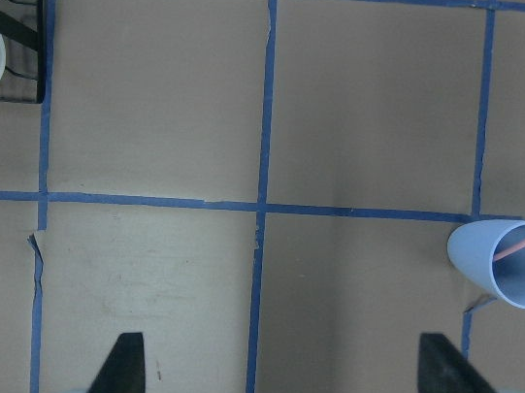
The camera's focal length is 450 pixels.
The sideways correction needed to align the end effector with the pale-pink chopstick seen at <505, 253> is 0.26m to the right.
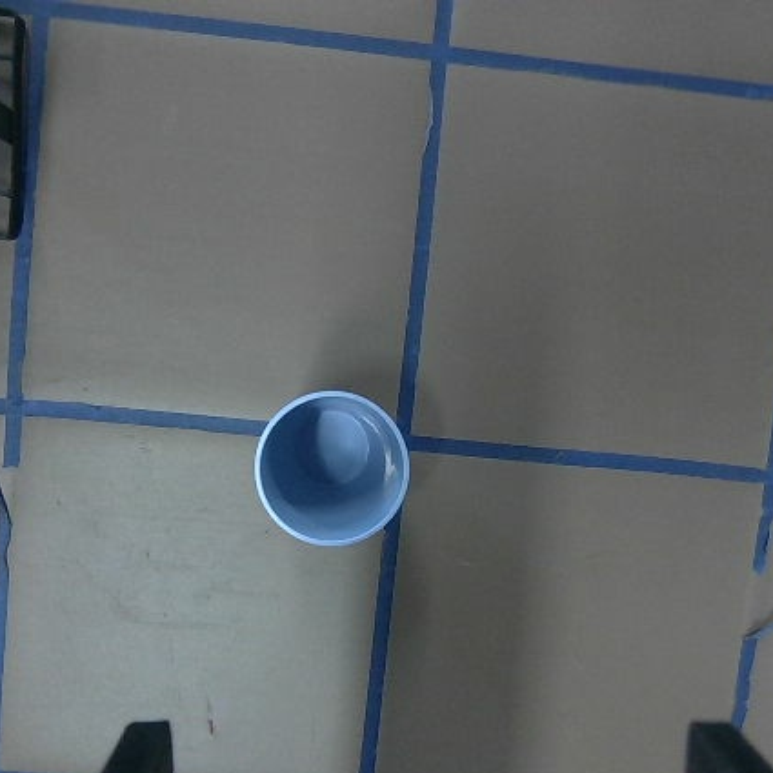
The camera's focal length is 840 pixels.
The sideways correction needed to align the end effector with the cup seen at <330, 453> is 0.03m to the left.
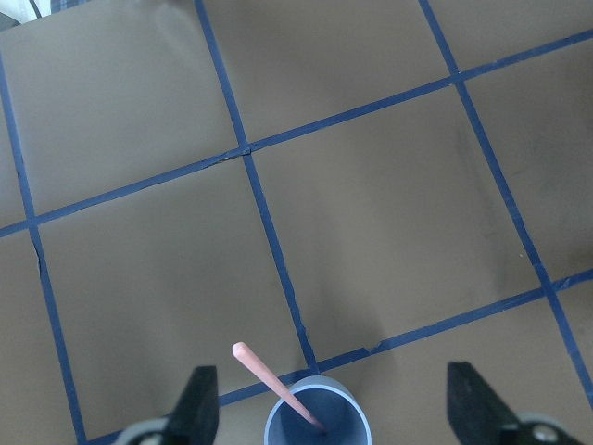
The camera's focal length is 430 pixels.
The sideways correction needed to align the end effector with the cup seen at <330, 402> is 0.02m to the right.
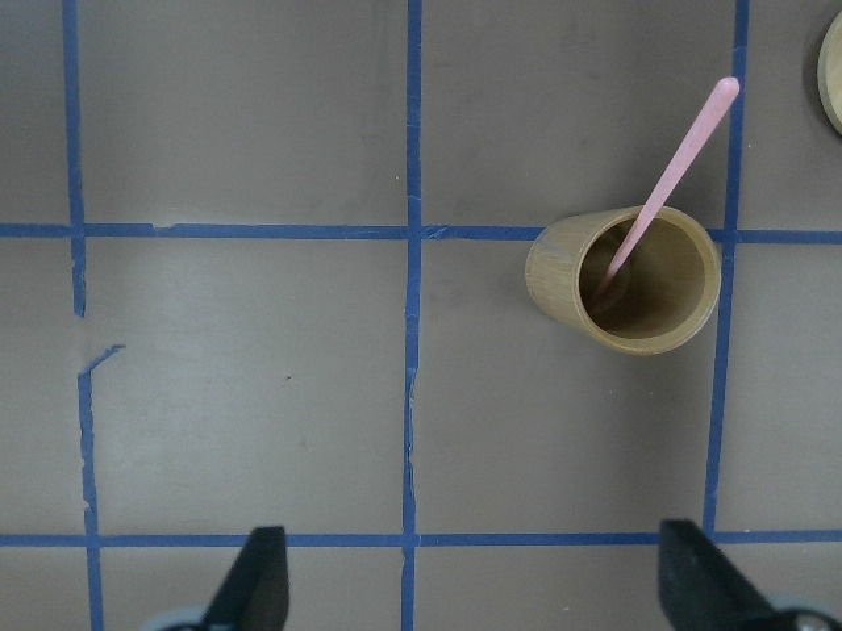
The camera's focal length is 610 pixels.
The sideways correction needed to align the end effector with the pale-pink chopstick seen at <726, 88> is 0.11m to the right.
